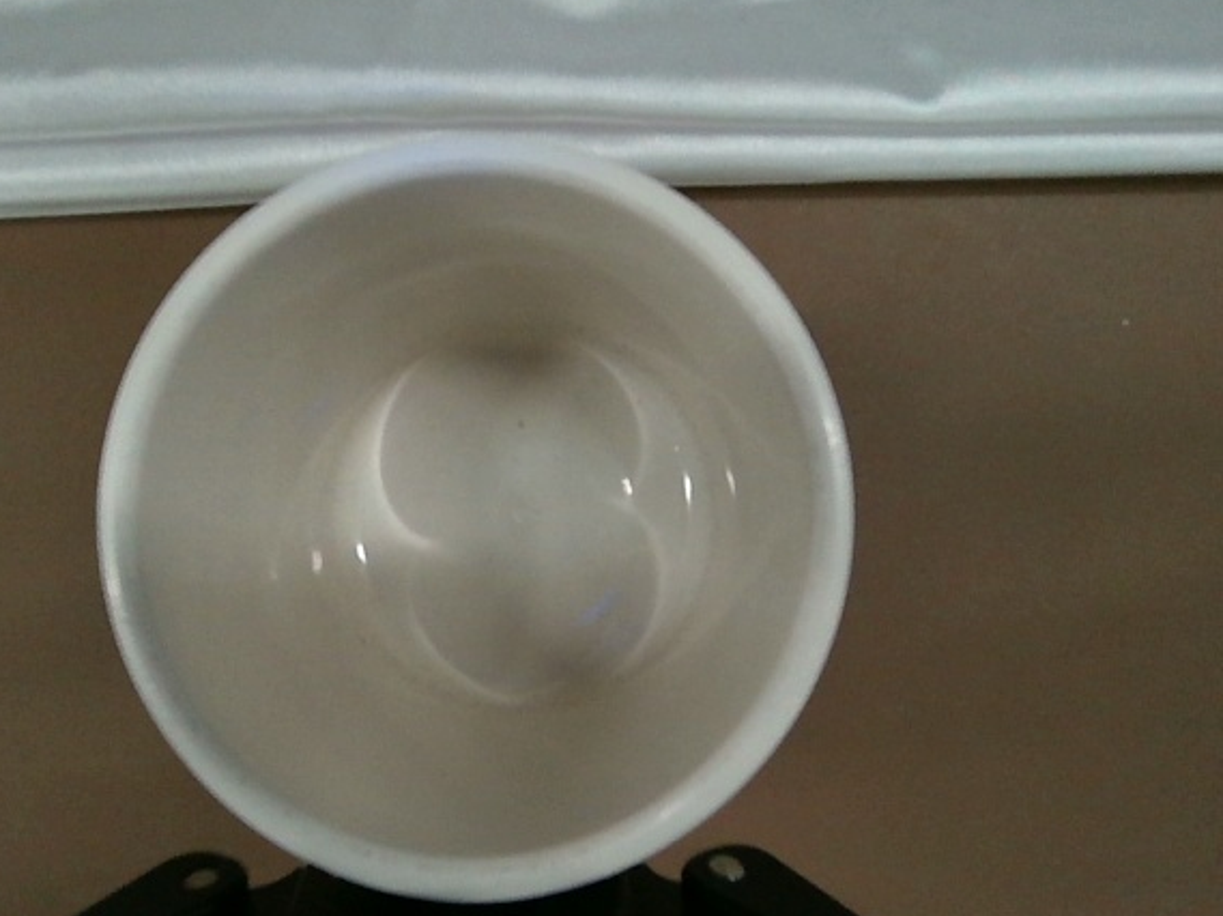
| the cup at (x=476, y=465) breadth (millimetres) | 96 |
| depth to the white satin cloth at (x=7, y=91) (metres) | 0.238 |
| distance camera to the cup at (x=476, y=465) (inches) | 7.3 |
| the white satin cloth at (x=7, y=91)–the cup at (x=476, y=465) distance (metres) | 0.185 |
